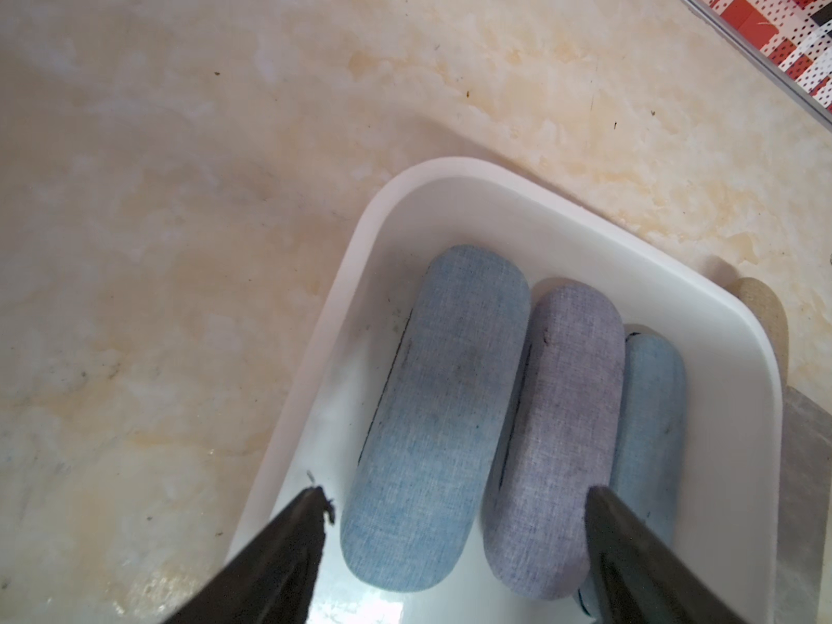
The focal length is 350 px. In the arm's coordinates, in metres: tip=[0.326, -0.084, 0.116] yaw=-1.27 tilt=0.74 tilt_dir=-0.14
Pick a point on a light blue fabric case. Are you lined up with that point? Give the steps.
Light blue fabric case: pixel (407, 516)
Where the gripper would land, going straight down: (398, 457)
Gap right in the image ≈ 0.005 m
Gap up in the image ≈ -0.024 m
Image right, in the arm's axes = (cos(yaw), sin(yaw)) = (cos(-1.27), sin(-1.27)) = (0.296, -0.955)
Image up, in the arm's axes = (-sin(yaw), cos(yaw)) = (0.955, 0.296)
Move = gap right · image right + gap up · image up = 0.005 · (0.296, -0.955) + (-0.024) · (0.955, 0.296) = (-0.021, -0.012) m
Goal = tip + move = (0.326, -0.084) + (-0.021, -0.012) = (0.305, -0.096) m
Distance to move = √((-0.021)² + (-0.012)²) = 0.024 m
Lined up (within 0.02 m)? 0.024 ≥ 0.02, so no
